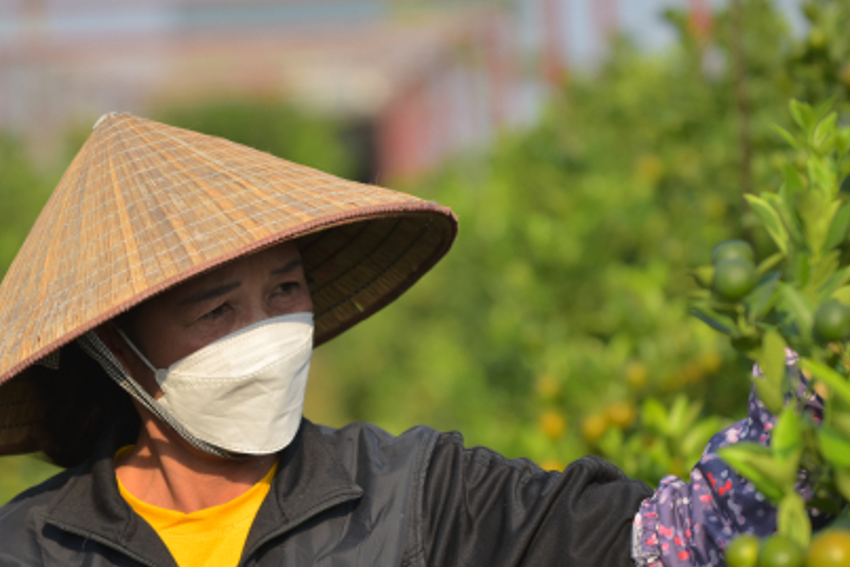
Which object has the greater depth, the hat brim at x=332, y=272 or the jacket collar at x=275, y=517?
hat brim
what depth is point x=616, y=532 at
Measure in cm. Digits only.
118.0
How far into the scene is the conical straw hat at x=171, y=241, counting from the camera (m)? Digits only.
1.220
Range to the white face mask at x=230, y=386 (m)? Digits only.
1.265
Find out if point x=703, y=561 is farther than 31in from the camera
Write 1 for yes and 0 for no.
1
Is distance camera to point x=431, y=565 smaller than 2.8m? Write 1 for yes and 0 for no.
1
